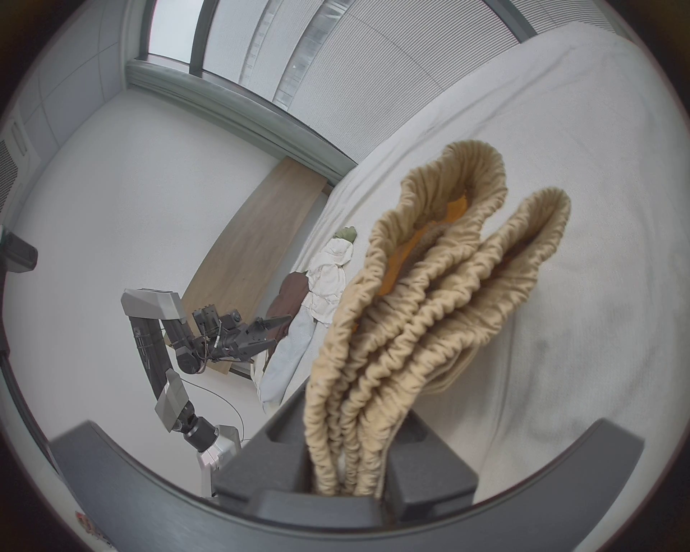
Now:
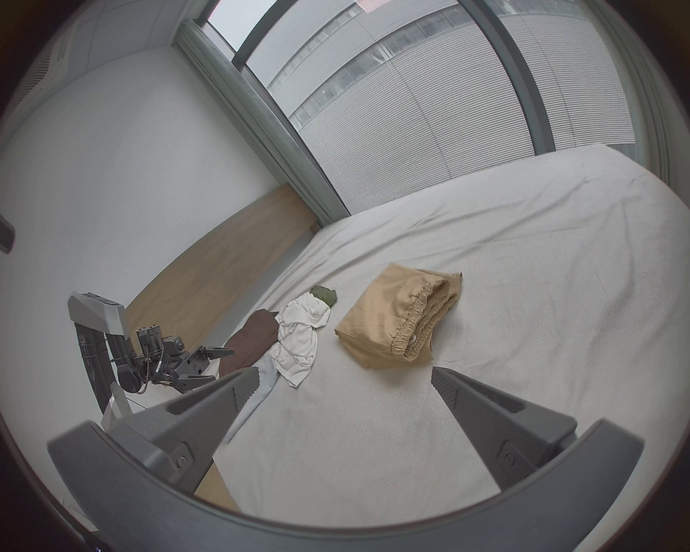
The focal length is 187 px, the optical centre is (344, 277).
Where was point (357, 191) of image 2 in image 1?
[357, 138]
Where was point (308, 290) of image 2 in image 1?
[330, 239]
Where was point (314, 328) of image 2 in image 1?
[339, 266]
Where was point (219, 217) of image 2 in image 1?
[233, 208]
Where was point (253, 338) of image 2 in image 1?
[288, 298]
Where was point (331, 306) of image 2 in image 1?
[353, 241]
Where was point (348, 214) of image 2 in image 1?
[355, 163]
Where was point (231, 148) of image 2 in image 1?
[222, 145]
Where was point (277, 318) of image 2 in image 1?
[307, 274]
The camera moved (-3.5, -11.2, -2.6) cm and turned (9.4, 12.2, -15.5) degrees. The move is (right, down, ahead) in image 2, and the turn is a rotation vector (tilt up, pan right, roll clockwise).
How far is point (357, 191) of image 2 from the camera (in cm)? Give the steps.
Match in image 1: (357, 138)
Lens distortion: too large to triangulate
Depth ≈ 129.7 cm
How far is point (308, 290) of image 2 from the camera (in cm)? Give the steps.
Match in image 1: (330, 239)
Lens distortion: small
Without the rotation = (330, 239) rotated by (-9.4, -12.2, 15.5) degrees = (297, 261)
Disparity in y = 261 - 290 = -29 px
Pixels from centre = 261 - 277 = -16 px
Depth = (focal length * move down - pixels from centre * move ahead) / disparity = (187 * (-11.2) - (-16) * (-2.6)) / (-29) = (-2094.4 - 41.6) / (-29) = -2136 / (-29) = 73.7 cm
